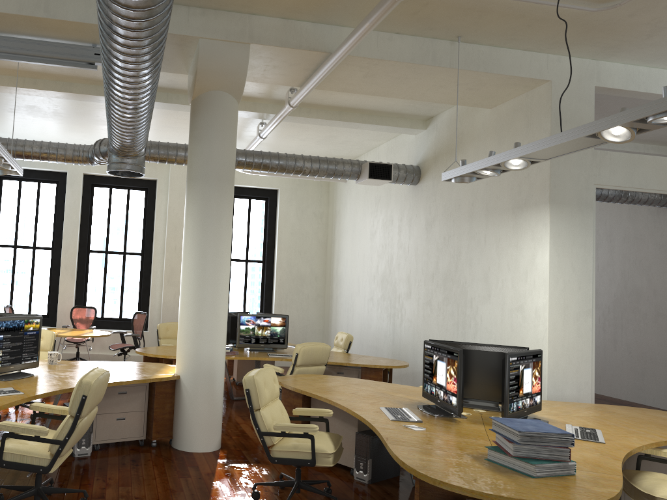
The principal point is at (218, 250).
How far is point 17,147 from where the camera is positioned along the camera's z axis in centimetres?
874

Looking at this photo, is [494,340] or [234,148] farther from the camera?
[494,340]

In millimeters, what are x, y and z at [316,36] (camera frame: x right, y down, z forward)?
(1011, -2198, 5953)

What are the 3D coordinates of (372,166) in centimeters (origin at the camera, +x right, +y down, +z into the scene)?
(235, -126, 878)

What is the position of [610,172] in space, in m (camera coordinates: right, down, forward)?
(4.38, -0.87, 6.44)

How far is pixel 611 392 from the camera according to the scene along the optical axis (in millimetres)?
10883

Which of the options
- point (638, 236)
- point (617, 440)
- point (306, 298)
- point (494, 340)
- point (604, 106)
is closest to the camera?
point (617, 440)

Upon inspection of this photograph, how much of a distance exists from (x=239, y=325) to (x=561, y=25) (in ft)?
17.7

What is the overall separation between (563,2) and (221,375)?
4.80 m

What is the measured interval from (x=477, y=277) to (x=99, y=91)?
573cm

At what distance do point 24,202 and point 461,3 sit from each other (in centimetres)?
1487

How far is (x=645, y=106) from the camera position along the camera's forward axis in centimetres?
366

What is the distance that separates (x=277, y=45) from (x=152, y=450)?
14.0ft

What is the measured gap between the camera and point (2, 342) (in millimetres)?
5191

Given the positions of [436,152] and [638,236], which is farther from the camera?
[638,236]

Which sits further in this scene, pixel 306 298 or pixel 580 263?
pixel 306 298

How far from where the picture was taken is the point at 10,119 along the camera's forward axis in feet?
33.6

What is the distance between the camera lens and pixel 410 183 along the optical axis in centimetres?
916

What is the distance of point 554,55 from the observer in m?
6.41

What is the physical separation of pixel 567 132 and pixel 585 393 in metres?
3.39

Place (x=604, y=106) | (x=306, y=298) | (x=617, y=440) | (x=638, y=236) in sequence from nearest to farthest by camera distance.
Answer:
(x=617, y=440) → (x=604, y=106) → (x=638, y=236) → (x=306, y=298)

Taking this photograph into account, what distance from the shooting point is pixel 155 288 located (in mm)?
12408

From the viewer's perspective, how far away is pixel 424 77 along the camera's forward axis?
650 cm
